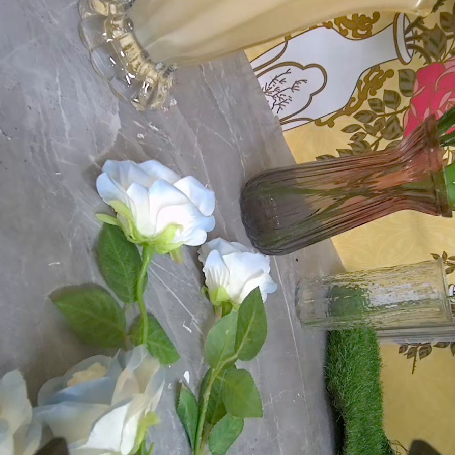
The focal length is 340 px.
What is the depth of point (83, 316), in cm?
22.6
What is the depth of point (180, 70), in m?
0.36
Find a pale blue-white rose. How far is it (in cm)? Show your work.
Position in the image: (163, 205)
Opposite edges: (96, 180), (211, 230)
Apparent span = sqrt((211 - 96)**2 + (230 - 180)**2) = 125 px
Real span ~ 8.9 cm
Depth = focal length * real span / apparent span = 340 * 8.9 / 125 = 24.2 cm
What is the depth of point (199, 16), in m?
0.23
